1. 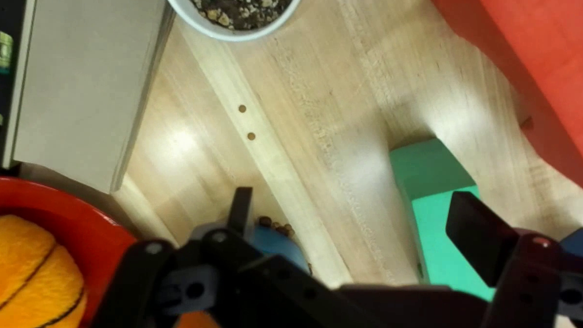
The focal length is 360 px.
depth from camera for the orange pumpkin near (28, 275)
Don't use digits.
twenty-seven centimetres
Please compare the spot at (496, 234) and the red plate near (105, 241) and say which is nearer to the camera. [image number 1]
the spot at (496, 234)
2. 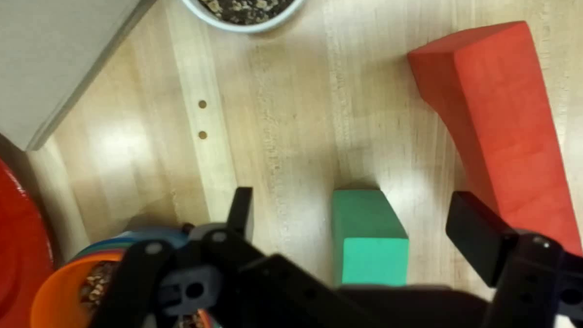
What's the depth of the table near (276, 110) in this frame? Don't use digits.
twenty-six centimetres
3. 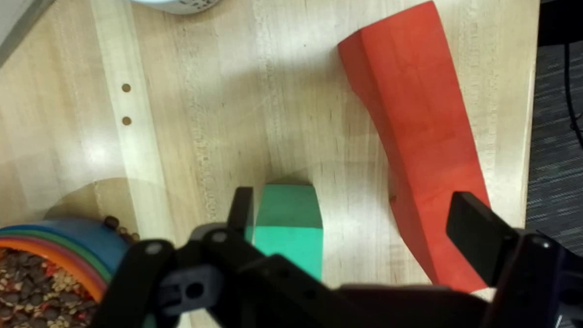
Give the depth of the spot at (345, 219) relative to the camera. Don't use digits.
twenty-seven centimetres
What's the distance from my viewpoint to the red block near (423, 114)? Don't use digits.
seventeen centimetres
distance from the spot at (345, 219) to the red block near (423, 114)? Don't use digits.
twelve centimetres
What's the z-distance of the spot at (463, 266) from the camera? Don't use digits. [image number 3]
nineteen centimetres
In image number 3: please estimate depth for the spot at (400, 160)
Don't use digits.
eighteen centimetres
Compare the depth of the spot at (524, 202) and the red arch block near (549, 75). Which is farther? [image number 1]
the spot at (524, 202)
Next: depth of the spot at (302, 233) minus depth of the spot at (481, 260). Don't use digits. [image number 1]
eighteen centimetres
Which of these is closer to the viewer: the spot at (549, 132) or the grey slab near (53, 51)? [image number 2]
the spot at (549, 132)
